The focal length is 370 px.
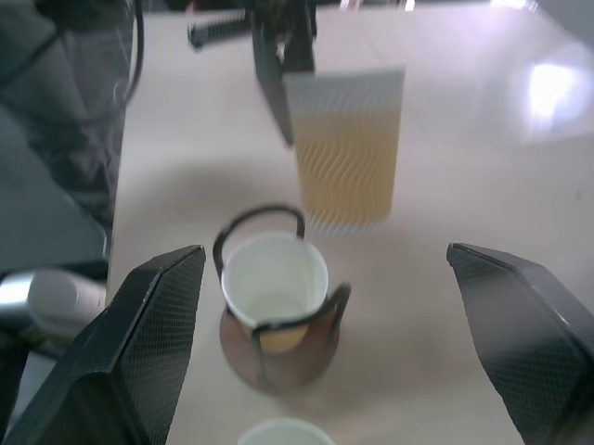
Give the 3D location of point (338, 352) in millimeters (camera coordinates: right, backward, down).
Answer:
(39, -308, 110)

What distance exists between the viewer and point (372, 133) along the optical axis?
0.642ft

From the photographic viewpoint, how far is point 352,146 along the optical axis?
19.9 cm

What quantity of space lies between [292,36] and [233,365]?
247mm

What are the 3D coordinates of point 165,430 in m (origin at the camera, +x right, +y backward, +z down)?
(-0.025, -0.072, 0.042)

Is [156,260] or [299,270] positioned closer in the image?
[156,260]

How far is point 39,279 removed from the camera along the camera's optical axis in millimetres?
450

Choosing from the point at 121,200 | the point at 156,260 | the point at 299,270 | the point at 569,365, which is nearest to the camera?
the point at 569,365

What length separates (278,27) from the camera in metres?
0.202

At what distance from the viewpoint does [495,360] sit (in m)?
0.080

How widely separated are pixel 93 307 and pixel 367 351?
1.222 feet

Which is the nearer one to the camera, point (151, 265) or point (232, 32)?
point (151, 265)

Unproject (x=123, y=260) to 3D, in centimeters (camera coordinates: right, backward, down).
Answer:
(-16.5, -35.7, 3.7)

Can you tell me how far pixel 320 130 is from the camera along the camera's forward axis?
19.5 cm

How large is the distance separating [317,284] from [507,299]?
20.2 centimetres

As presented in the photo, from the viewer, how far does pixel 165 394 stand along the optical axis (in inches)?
2.85

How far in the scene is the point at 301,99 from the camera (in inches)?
7.44

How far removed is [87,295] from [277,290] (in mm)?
307

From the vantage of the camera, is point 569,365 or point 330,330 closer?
point 569,365

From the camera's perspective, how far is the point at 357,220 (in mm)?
226

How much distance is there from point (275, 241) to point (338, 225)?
0.199 ft

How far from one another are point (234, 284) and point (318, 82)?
158 mm

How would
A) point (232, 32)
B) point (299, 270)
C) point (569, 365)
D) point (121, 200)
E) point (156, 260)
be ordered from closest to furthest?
point (569, 365), point (156, 260), point (232, 32), point (299, 270), point (121, 200)
